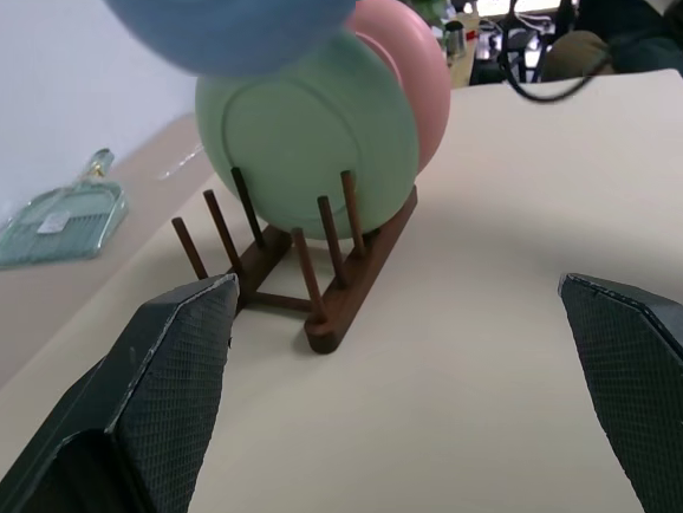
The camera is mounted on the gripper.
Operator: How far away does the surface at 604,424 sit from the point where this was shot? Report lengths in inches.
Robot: I'd estimate 3.3 inches.
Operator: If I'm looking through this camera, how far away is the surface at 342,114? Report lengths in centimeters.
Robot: Somewhere near 31.3 centimeters.
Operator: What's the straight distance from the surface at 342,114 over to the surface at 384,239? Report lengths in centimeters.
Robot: Roughly 12.1 centimeters in a straight line.
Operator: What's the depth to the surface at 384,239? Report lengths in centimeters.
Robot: 39.4 centimeters, roughly.
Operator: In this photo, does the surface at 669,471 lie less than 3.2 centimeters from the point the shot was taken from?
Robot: no
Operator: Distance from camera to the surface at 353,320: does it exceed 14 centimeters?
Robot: yes
